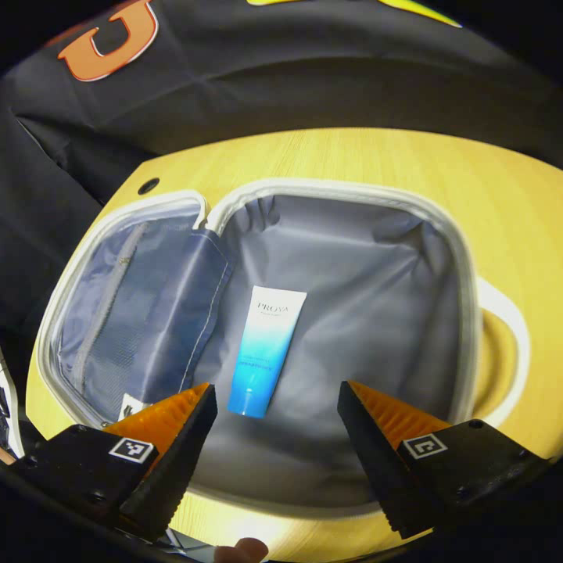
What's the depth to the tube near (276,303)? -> about 21.5 cm
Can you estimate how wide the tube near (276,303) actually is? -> about 3.6 cm
